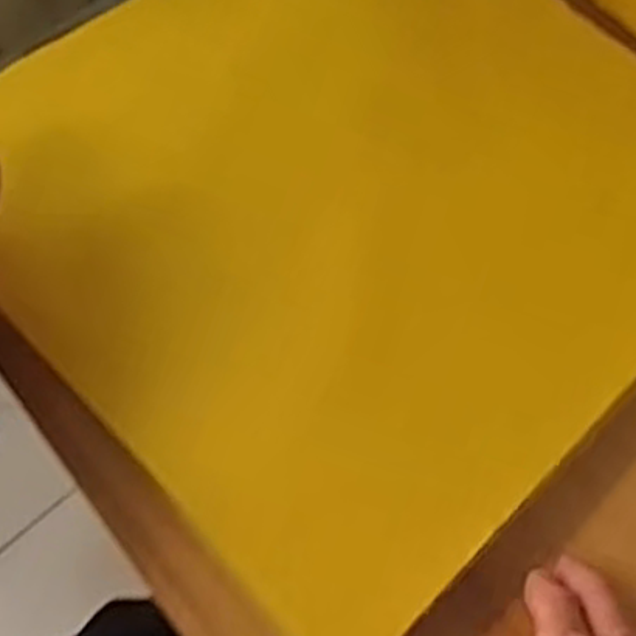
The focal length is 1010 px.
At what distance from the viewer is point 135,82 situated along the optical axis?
478 mm

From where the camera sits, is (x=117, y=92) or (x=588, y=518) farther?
(x=117, y=92)

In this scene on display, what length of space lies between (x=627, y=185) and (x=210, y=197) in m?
0.19

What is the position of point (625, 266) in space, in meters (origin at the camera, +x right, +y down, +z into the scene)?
(0.134, -0.022, 0.426)

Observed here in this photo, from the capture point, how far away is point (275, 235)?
44.4 cm

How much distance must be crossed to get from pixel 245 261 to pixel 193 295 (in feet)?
0.09

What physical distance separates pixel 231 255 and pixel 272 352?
0.160 ft

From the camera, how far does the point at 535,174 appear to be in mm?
442

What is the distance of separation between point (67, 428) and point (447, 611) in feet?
0.55

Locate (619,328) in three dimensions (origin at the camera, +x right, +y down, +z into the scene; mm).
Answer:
(128, 4, 416)

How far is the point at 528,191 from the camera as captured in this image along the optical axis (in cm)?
44.0

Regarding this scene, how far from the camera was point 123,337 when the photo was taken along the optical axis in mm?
428

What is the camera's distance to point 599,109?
0.45 m

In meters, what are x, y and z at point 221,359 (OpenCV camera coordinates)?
(-0.039, 0.016, 0.424)

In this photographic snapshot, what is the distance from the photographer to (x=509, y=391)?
1.342 ft

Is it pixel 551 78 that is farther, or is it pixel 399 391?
pixel 551 78

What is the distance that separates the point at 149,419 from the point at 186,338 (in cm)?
3.6

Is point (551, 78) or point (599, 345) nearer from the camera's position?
point (599, 345)

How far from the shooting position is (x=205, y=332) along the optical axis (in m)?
0.43

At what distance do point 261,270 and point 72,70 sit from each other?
5.46 inches

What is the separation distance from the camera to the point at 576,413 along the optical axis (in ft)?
1.33
